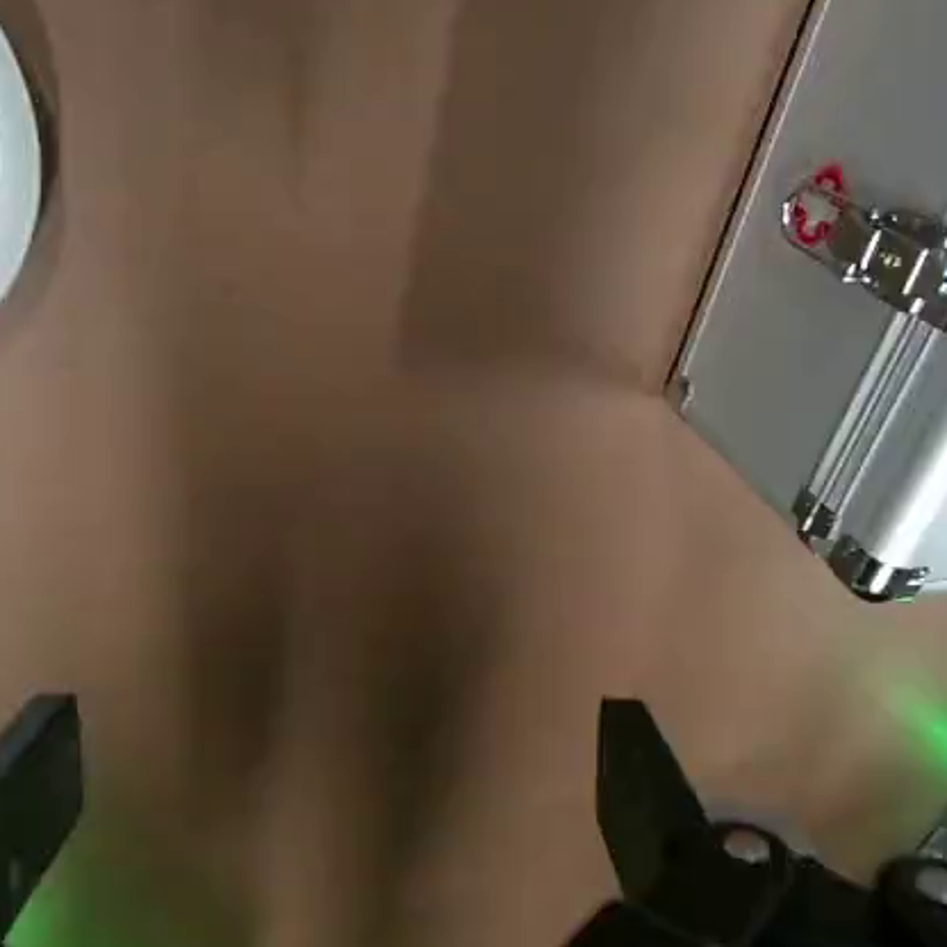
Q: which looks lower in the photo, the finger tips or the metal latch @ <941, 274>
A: In the photo, the finger tips appear lower than the metal latch @ <941, 274>.
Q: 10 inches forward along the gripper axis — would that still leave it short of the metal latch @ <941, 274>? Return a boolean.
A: False
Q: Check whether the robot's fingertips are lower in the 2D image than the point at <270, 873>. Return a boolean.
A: False.
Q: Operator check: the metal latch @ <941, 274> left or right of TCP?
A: Right, no doubt.
